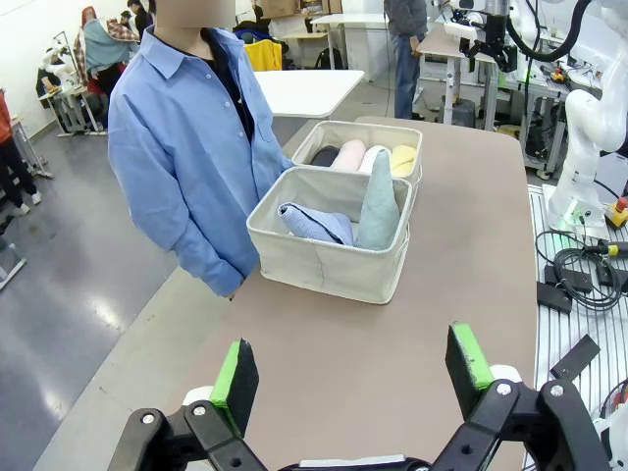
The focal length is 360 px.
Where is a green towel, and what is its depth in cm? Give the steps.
Pixel: (380, 215)
Endpoints: (365, 198), (396, 204)
Size in the image = sqrt((396 - 365)**2 + (204 - 198)**2) = 32 px
True size ~ 6.2 cm
Distance = focal length * true size / size in the image = 360 * 6.2 / 32 = 69.8 cm
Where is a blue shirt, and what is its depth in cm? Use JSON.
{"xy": [190, 172], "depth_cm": 64.7}
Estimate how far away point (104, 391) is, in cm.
146.5
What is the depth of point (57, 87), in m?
3.528
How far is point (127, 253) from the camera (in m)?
2.227
